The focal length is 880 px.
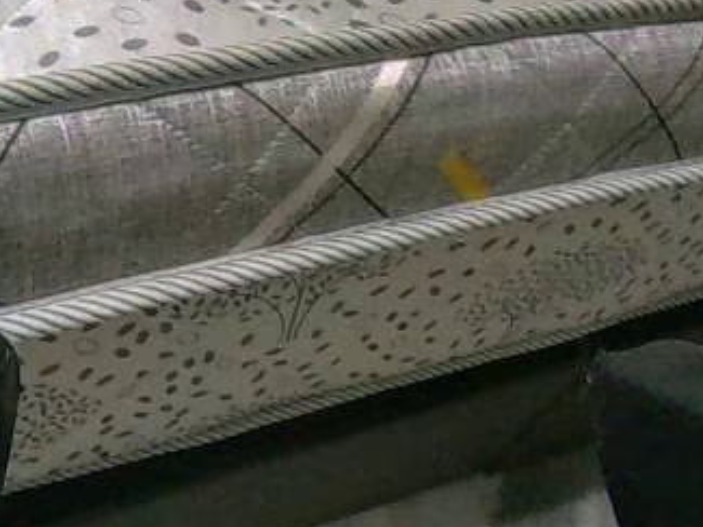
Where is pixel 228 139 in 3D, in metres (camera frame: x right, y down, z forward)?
(-0.042, -0.041, 0.295)

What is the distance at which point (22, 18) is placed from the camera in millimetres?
286

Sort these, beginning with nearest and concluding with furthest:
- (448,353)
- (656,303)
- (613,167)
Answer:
1. (613,167)
2. (448,353)
3. (656,303)

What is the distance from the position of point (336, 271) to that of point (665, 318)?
33.4 centimetres

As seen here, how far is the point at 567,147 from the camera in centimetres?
37.7

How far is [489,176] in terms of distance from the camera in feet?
1.19

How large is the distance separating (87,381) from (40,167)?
0.10 m

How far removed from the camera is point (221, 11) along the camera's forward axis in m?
0.31

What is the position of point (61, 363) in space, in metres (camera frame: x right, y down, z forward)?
(-0.107, 0.037, 0.314)

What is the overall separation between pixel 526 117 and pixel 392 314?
0.329 ft

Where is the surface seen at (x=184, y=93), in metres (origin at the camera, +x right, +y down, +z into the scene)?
(-0.055, -0.055, 0.287)

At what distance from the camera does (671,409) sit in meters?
0.09

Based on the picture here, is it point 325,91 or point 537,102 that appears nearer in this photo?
point 325,91

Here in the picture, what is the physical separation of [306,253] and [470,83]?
0.09m

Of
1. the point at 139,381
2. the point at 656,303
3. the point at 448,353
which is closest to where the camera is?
the point at 139,381

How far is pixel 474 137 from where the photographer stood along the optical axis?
348mm

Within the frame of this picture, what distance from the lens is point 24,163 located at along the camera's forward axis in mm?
261

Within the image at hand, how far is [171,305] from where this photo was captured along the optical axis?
0.32m

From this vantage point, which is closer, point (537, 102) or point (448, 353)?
point (537, 102)

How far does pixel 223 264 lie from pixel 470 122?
0.11 metres

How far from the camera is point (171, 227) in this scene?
0.30 metres

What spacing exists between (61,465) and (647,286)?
0.33 meters

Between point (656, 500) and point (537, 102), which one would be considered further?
point (537, 102)
